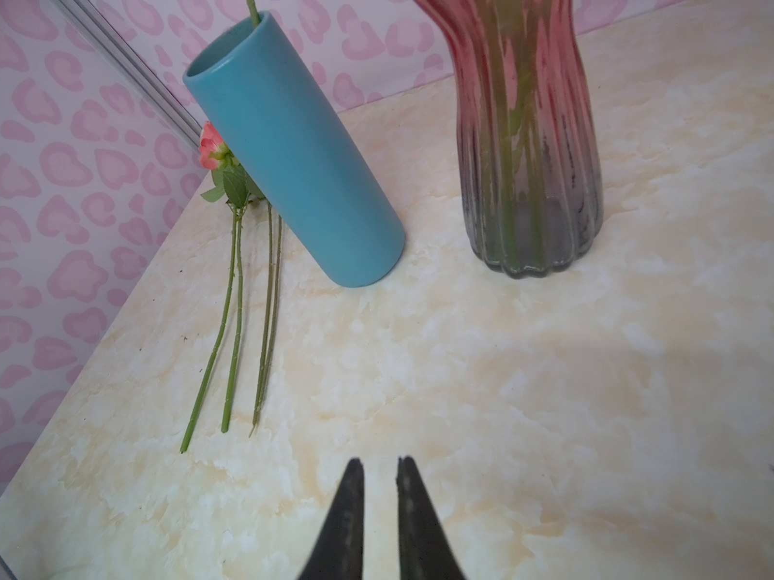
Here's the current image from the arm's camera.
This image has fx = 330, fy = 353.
Is the blue vase less or more of a hazard to an arm working on the left side of the view than to one on the right?
=> More.
Pushing it toward the image centre, which direction does the blue vase go: left or right?
=> Right.
